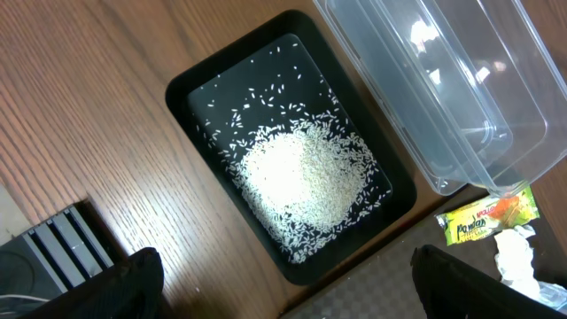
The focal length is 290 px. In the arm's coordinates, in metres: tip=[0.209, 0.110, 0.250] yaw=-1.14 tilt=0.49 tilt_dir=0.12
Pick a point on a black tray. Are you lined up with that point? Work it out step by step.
Black tray: at (290, 29)
Spot straight below the gripper: (250, 190)
Offset right in the image: about 0.046 m
Offset up in the image: about 0.196 m
Image right, in the arm's axes = (cos(yaw), sin(yaw)) = (cos(-1.14), sin(-1.14)) = (0.418, -0.909)
Image up, in the arm's axes = (-sin(yaw), cos(yaw)) = (0.909, 0.418)
Move = offset right * image right + offset up * image up = 0.046 * (0.418, -0.909) + 0.196 * (0.909, 0.418) = (0.197, 0.040) m
Goal = tip + move = (0.209, 0.110) + (0.197, 0.040) = (0.406, 0.150) m
Distance to move = sqrt(0.197^2 + 0.040^2) = 0.201 m
Lined up (within 0.02 m)? 0.201 >= 0.02, so no
